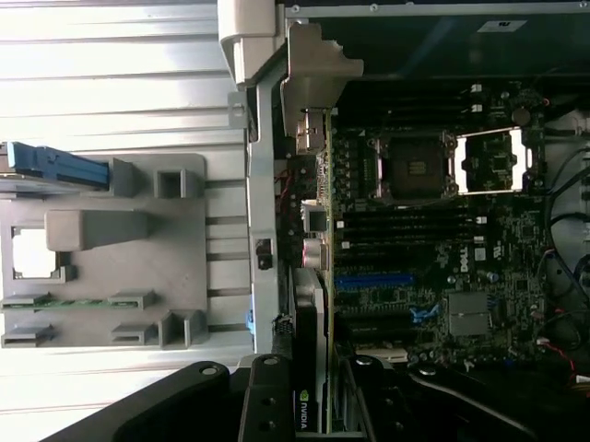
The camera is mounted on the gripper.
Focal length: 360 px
Out of point <460, 363> and the card located at <318, 294>, which is closer in?
the card located at <318, 294>
i need the depth for point <202, 288>
39.8 cm
Is point <556, 100> at less than 20 cm from the camera?
nope
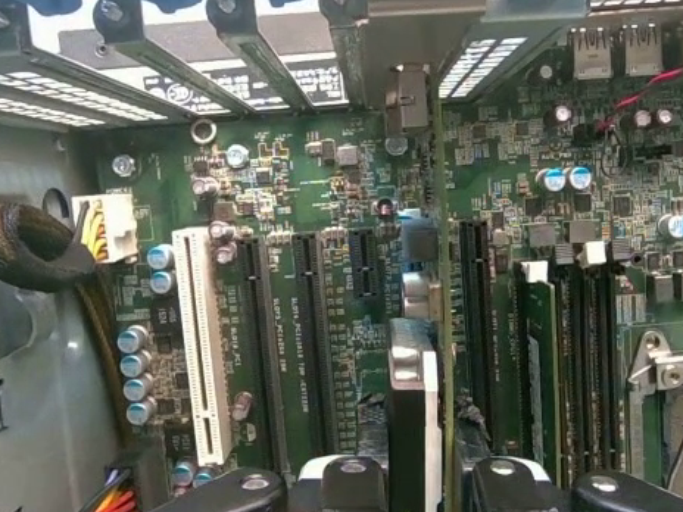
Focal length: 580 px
i need the depth for point <118, 440>
23.0 cm
Is the motherboard located at <287, 194> at less than 39 cm from the camera?
yep
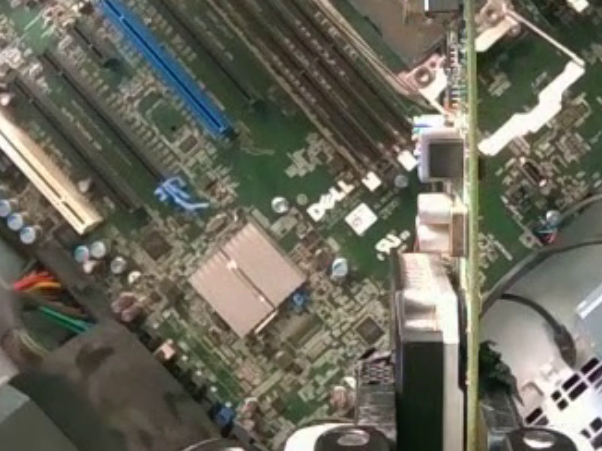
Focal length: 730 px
i need the depth for the motherboard located at <268, 100>
37.2 cm
Is point <170, 119> at less than 70 cm from the camera?
yep
